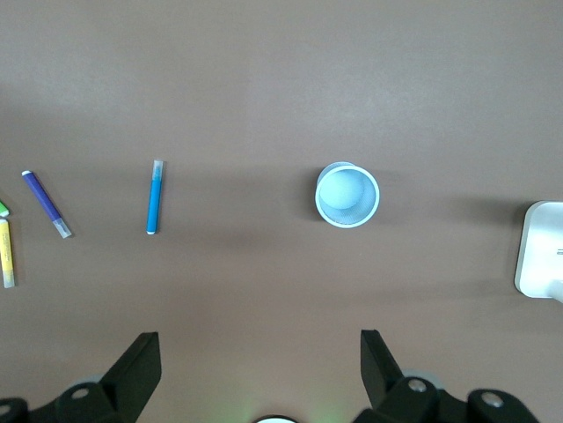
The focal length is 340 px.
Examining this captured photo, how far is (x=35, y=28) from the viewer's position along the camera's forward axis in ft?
1.784

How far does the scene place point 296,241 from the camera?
0.598 metres

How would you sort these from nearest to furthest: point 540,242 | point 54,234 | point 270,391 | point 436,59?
point 436,59
point 540,242
point 54,234
point 270,391

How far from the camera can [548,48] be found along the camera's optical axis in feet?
1.668

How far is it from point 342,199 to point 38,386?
727mm

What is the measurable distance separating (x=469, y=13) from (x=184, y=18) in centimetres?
43.3

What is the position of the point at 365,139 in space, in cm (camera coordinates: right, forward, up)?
(13.3, 55.3, 11.9)

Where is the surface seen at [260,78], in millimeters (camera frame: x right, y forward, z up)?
(-36, 541, 213)

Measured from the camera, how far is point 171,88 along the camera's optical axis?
1.812 ft

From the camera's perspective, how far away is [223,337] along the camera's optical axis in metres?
0.647

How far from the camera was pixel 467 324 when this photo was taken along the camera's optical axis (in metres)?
0.614

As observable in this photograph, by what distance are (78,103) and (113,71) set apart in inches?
3.21

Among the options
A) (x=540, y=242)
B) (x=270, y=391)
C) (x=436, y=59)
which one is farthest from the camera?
(x=270, y=391)

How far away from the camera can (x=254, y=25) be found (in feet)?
1.721

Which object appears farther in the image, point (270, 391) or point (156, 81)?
point (270, 391)

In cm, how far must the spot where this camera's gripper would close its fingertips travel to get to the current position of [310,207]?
42.8

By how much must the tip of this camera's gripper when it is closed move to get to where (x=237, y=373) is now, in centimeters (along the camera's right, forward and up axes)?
(-7.9, 50.0, -25.4)

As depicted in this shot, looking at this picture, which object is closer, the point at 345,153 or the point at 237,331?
the point at 345,153

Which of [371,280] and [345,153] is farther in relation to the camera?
[371,280]

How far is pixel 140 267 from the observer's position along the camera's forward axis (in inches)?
24.62

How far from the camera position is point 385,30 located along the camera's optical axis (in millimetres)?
515

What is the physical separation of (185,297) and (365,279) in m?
0.333

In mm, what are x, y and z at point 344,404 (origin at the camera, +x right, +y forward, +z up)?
(120, 666, -376)

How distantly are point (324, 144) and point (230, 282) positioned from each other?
0.974 feet

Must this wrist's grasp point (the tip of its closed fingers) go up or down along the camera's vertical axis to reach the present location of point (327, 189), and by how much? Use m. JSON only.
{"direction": "up", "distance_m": 0.099}

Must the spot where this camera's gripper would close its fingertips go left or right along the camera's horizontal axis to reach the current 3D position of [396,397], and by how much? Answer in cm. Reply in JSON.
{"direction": "right", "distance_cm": 4.4}

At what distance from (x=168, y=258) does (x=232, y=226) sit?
0.135 m
